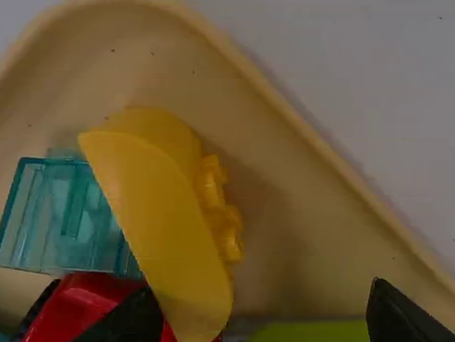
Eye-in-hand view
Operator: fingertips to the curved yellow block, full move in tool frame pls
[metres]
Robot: Left by 0.025 meters, up by 0.026 meters, forward by 0.002 meters
